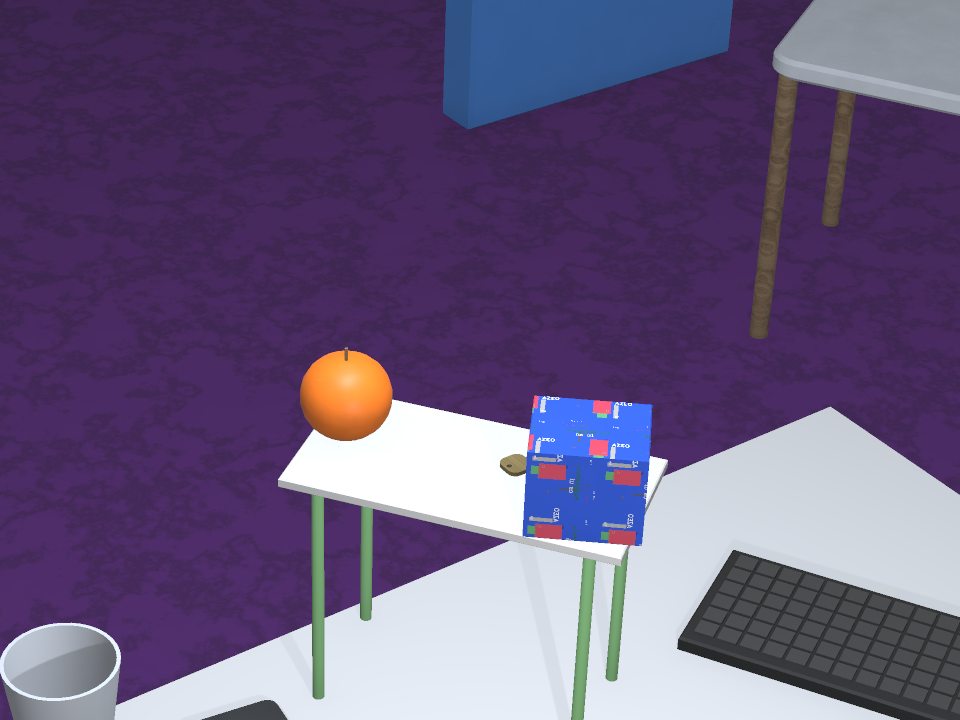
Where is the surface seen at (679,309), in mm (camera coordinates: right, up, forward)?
(304, 77, 3541)

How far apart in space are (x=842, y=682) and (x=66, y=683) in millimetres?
593

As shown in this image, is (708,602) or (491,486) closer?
(491,486)

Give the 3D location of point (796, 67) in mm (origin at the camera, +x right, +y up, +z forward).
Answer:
(439, 406, 3224)

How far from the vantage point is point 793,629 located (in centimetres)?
184.8

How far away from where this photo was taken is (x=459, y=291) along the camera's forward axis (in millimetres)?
3563

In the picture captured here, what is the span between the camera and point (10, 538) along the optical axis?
9.868 feet

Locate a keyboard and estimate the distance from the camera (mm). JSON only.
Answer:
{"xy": [829, 639], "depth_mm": 1839}

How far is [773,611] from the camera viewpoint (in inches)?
73.49

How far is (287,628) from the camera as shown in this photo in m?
2.875

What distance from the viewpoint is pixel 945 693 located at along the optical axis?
5.875ft

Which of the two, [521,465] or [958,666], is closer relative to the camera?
[521,465]

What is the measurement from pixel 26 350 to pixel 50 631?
1735 millimetres

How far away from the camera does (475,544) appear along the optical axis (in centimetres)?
303.1

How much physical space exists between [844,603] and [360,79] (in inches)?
96.29

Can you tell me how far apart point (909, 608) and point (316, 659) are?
0.485m

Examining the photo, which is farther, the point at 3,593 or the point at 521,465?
the point at 3,593

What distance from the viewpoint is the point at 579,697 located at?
1.696m
